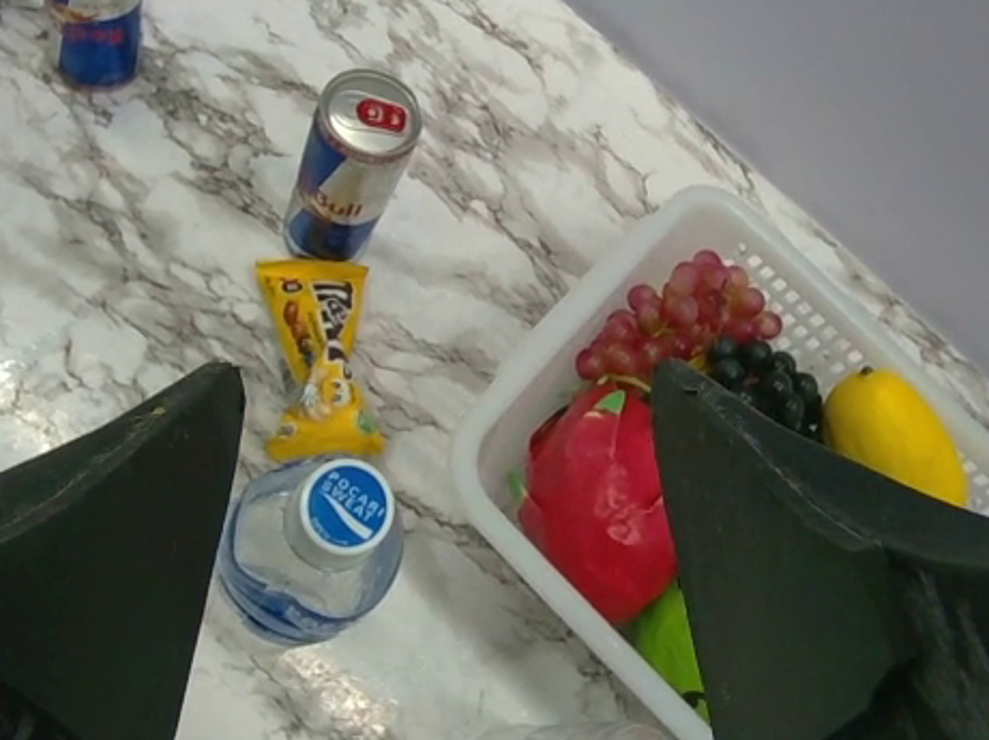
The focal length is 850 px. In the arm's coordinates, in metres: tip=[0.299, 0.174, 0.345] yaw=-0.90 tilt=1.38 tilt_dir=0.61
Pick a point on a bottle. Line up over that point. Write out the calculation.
Bottle: pixel (312, 543)
Spot straight below the gripper: (323, 524)
Error right in the image ~ -0.002 m
Error up in the image ~ -0.005 m
Image right, in the arm's axes = (cos(yaw), sin(yaw)) = (cos(-0.90), sin(-0.90)) = (0.622, -0.783)
Image up, in the arm's axes = (-sin(yaw), cos(yaw)) = (0.783, 0.622)
Move = error right * image right + error up * image up = -0.002 * (0.622, -0.783) + (-0.005) * (0.783, 0.622) = (-0.005, -0.002) m
Goal = tip + move = (0.299, 0.174) + (-0.005, -0.002) = (0.294, 0.172) m
Length of the move = sqrt((-0.005)**2 + (-0.002)**2) = 0.005 m
Already lined up (within 0.02 m)? 0.005 < 0.02, so yes
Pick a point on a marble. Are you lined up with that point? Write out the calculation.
Marble: pixel (22, 249)
Spot straight below the gripper: (323, 524)
Error right in the image ~ -0.146 m
Error up in the image ~ 0.180 m
Image right, in the arm's axes = (cos(yaw), sin(yaw)) = (cos(-0.90), sin(-0.90)) = (0.622, -0.783)
Image up, in the arm's axes = (-sin(yaw), cos(yaw)) = (0.783, 0.622)
Move = error right * image right + error up * image up = -0.146 * (0.622, -0.783) + 0.180 * (0.783, 0.622) = (0.050, 0.226) m
Goal = tip + move = (0.299, 0.174) + (0.050, 0.226) = (0.349, 0.400) m
Length of the move = sqrt(0.050**2 + 0.226**2) = 0.231 m
Lined up (within 0.02 m)? 0.231 >= 0.02, so no
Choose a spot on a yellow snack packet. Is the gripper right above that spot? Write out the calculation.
Yellow snack packet: pixel (312, 297)
Spot straight below the gripper: (323, 524)
Error right in the image ~ 0.011 m
Error up in the image ~ 0.162 m
Image right, in the arm's axes = (cos(yaw), sin(yaw)) = (cos(-0.90), sin(-0.90)) = (0.622, -0.783)
Image up, in the arm's axes = (-sin(yaw), cos(yaw)) = (0.783, 0.622)
Move = error right * image right + error up * image up = 0.011 * (0.622, -0.783) + 0.162 * (0.783, 0.622) = (0.134, 0.092) m
Goal = tip + move = (0.299, 0.174) + (0.134, 0.092) = (0.433, 0.266) m
Length of the move = sqrt(0.134**2 + 0.092**2) = 0.163 m
Lined up (within 0.02 m)? 0.163 >= 0.02, so no
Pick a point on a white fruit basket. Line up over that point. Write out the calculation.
White fruit basket: pixel (831, 339)
Spot straight below the gripper: (323, 524)
Error right in the image ~ 0.319 m
Error up in the image ~ 0.154 m
Image right, in the arm's axes = (cos(yaw), sin(yaw)) = (cos(-0.90), sin(-0.90)) = (0.622, -0.783)
Image up, in the arm's axes = (-sin(yaw), cos(yaw)) = (0.783, 0.622)
Move = error right * image right + error up * image up = 0.319 * (0.622, -0.783) + 0.154 * (0.783, 0.622) = (0.319, -0.154) m
Goal = tip + move = (0.299, 0.174) + (0.319, -0.154) = (0.618, 0.020) m
Length of the move = sqrt(0.319**2 + (-0.154)**2) = 0.354 m
Already lined up (within 0.02 m)? 0.354 >= 0.02, so no
